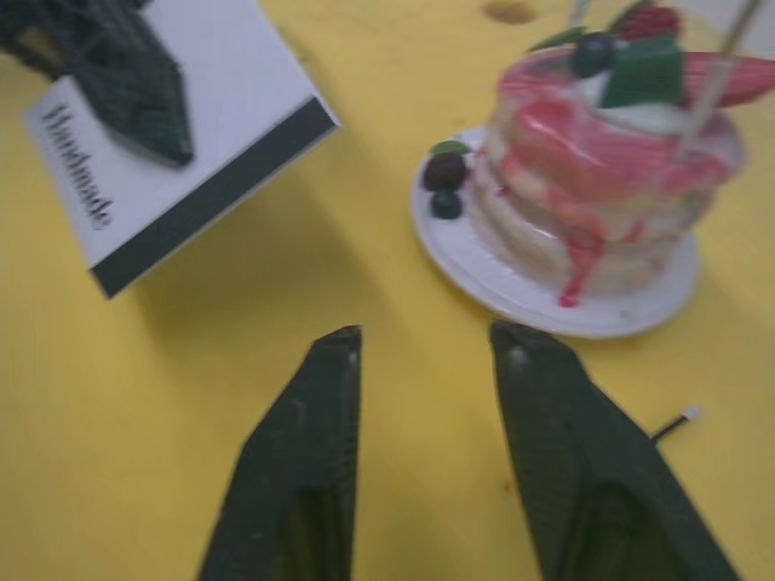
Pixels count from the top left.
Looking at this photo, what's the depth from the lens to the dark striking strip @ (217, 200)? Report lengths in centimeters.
13.0cm

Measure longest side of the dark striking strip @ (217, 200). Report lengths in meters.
0.081m

